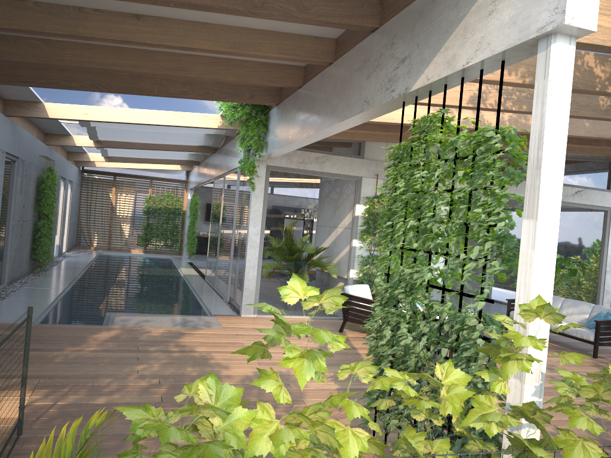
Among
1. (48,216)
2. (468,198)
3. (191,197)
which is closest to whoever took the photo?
(468,198)

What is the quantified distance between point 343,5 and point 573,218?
8.85 meters

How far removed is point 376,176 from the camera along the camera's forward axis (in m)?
9.81

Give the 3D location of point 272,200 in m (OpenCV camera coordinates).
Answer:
(-0.57, -0.50, 9.29)

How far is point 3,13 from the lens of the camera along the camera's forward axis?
4.70 metres

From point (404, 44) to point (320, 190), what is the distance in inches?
219

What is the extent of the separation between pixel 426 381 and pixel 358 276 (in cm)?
643

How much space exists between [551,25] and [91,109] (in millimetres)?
8650

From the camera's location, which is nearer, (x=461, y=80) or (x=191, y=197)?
(x=461, y=80)

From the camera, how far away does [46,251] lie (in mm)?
12059

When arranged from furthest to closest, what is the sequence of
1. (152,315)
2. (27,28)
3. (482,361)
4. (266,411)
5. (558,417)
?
1. (152,315)
2. (558,417)
3. (27,28)
4. (482,361)
5. (266,411)

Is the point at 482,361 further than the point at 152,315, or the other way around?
the point at 152,315

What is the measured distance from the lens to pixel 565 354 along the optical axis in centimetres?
203

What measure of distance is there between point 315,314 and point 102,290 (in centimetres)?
480

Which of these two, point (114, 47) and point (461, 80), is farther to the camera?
point (114, 47)

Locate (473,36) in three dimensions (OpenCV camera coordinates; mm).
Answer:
(1010, -1160, 3181)

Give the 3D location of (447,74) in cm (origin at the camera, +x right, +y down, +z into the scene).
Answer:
(92, -100, 342)

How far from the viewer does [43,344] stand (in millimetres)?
6165

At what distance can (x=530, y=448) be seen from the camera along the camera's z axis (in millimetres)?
1879

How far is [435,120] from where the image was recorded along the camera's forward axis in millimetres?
3586

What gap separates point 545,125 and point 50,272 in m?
12.6

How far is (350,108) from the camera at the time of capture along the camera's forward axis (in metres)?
5.01

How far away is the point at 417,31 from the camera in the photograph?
3.86 meters
